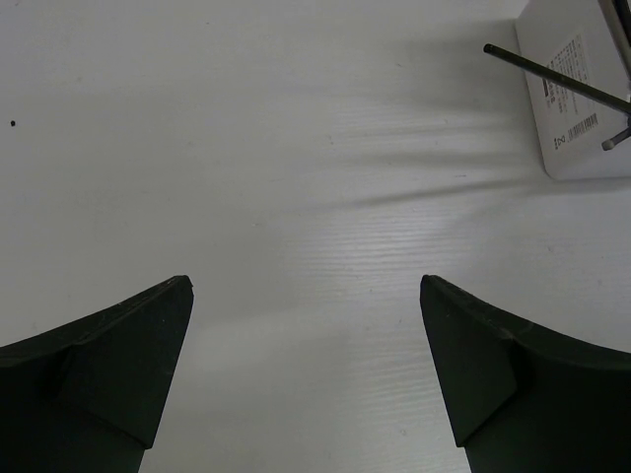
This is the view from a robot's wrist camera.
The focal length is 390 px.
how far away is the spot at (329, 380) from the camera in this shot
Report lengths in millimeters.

246 mm.

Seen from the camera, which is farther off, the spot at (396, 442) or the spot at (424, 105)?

The spot at (424, 105).

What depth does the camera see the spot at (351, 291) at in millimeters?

259 mm.

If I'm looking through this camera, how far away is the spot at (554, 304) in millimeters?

265 mm.

